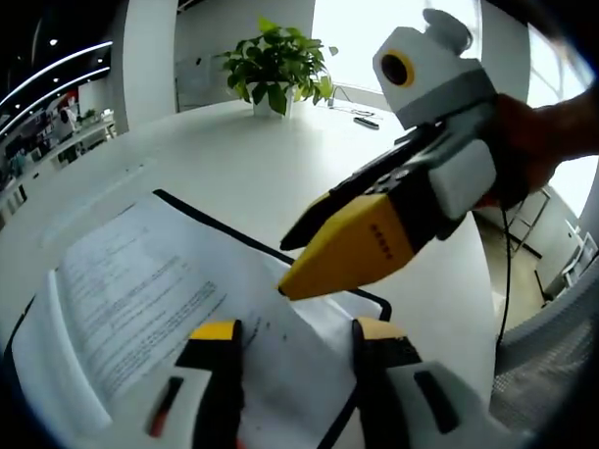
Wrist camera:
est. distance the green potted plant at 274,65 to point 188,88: 295.2 cm
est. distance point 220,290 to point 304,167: 24.1 cm
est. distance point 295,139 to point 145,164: 32.8 cm
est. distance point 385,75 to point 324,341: 17.6 cm
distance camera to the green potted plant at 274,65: 46.7 cm
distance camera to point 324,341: 11.0 cm
